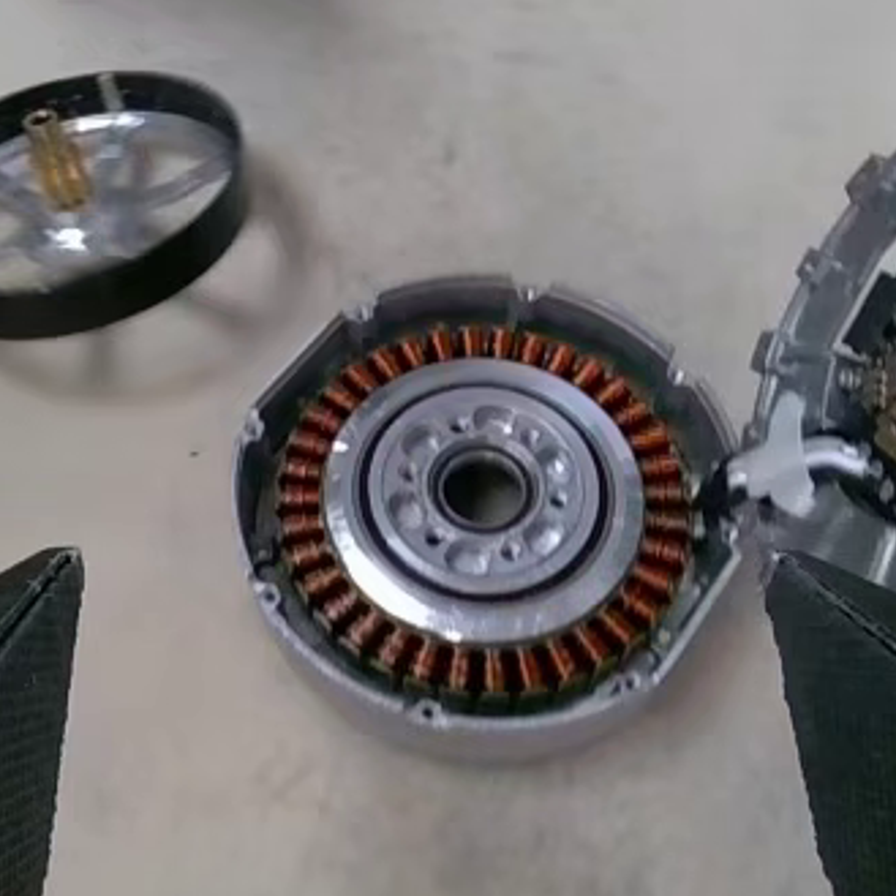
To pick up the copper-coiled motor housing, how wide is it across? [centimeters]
~8.9 centimeters
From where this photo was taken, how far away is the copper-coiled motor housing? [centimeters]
~19.2 centimeters
